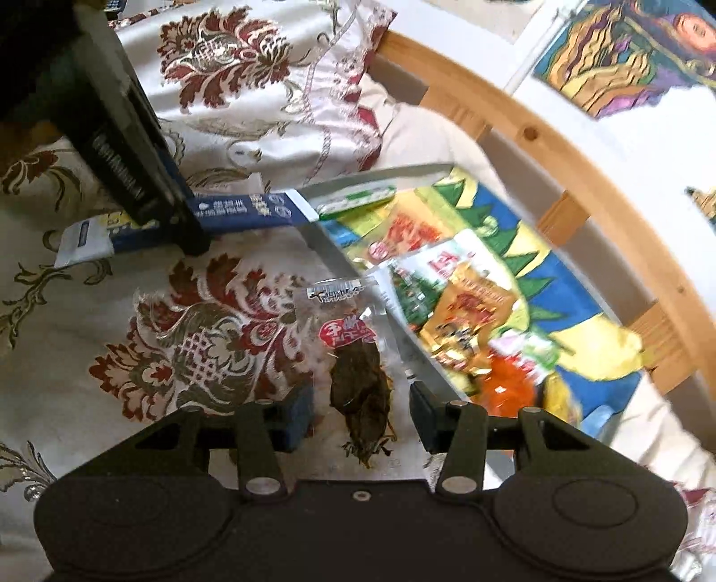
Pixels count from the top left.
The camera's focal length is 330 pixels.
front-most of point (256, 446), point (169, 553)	Point (169, 553)
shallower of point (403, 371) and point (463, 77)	Point (403, 371)
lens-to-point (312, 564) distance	3.8 cm
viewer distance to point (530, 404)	22.2 cm
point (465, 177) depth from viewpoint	40.9 cm
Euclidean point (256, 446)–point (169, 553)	3.7 cm
